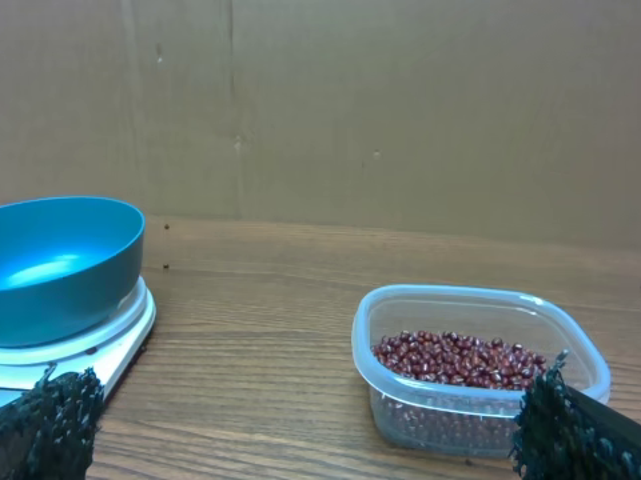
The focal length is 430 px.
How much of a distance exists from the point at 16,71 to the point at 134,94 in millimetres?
166

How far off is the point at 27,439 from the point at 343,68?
1.770ft

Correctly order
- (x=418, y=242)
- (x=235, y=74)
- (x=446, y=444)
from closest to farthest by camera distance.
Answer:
(x=446, y=444) → (x=235, y=74) → (x=418, y=242)

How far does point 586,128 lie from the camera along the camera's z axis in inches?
21.47

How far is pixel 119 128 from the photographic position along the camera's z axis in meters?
0.601

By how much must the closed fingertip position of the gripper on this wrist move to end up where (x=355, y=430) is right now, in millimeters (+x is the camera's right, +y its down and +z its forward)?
(26, 101, 213)

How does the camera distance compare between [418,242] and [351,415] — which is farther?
[418,242]

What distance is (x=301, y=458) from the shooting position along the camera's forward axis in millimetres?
286

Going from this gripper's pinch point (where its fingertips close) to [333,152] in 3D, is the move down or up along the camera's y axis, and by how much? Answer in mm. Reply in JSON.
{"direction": "up", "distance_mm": 153}

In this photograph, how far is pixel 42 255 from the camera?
1.338 feet

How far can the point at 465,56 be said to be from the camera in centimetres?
52.4

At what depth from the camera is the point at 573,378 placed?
0.957 ft

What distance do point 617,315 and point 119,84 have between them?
658 millimetres

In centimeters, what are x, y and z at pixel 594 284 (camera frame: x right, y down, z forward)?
(32.0, 5.2, 50.6)

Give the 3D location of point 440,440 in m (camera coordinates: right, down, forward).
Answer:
(0.077, 0.129, 0.278)

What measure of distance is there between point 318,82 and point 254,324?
321 mm

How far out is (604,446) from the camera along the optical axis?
0.231 ft

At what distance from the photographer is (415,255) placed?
55.5cm

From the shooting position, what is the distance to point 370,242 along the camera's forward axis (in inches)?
23.10

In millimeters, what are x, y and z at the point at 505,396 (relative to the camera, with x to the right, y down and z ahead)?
(104, 88, 245)

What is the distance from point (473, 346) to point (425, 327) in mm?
39

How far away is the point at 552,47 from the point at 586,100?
8.1 centimetres

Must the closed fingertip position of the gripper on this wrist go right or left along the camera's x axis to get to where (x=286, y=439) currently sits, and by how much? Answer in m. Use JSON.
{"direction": "left", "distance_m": 0.022}

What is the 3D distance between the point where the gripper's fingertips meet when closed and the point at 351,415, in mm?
246

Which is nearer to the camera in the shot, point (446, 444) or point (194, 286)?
point (446, 444)

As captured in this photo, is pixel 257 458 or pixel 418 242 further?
pixel 418 242

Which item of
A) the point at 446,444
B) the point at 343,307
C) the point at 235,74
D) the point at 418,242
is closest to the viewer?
the point at 446,444
